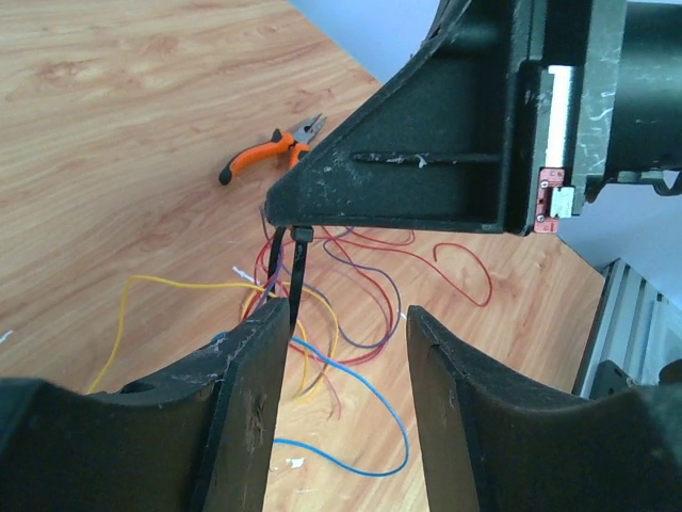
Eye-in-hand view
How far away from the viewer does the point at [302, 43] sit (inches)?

22.3 in.

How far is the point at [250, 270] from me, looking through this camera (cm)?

34.1 cm.

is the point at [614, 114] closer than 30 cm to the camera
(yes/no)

Yes.

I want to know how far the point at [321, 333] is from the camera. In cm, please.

33.6 cm.

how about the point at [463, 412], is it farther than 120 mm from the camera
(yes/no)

No.

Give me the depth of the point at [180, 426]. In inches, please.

2.3 in.

